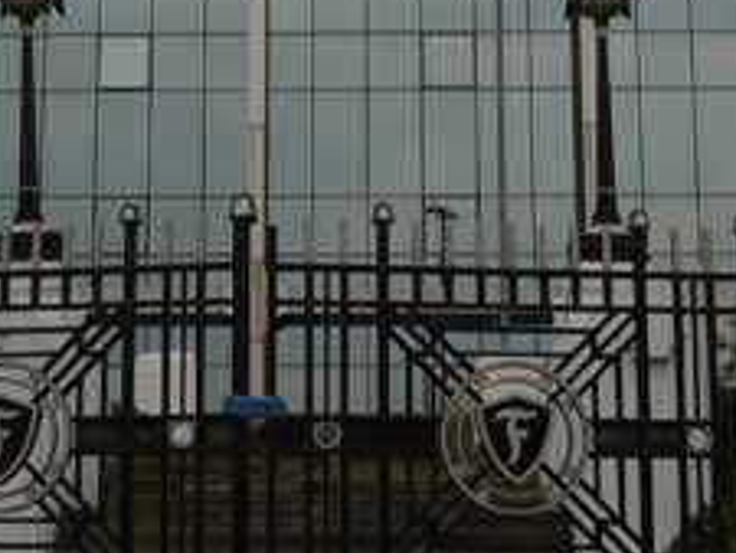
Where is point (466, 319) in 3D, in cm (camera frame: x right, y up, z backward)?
(55, -24, -923)

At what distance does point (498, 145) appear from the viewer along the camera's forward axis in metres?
38.6

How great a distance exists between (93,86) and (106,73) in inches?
17.7

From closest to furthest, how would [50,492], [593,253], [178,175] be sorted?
[50,492]
[593,253]
[178,175]

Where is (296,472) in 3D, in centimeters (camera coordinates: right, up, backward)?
(-72, -195, -1635)

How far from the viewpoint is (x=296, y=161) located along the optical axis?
38406 millimetres

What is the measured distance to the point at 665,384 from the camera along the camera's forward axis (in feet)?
47.5

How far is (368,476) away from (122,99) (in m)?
24.1

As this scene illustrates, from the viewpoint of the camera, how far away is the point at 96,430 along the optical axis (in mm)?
9246

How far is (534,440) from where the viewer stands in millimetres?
8729

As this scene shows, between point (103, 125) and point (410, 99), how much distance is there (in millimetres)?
7343

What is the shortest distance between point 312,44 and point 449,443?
3111 centimetres

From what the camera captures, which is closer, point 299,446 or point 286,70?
point 299,446

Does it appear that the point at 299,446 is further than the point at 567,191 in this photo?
No

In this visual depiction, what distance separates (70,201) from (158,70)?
3.79 meters

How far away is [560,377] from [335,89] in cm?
3042

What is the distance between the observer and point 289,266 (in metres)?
8.84

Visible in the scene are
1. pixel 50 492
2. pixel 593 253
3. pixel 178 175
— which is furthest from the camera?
pixel 178 175

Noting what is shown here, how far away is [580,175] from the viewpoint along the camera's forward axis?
3801 centimetres

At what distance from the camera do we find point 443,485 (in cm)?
887

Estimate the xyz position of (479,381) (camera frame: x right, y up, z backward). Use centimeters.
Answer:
(59, -55, -874)

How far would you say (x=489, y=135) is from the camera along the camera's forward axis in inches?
1524
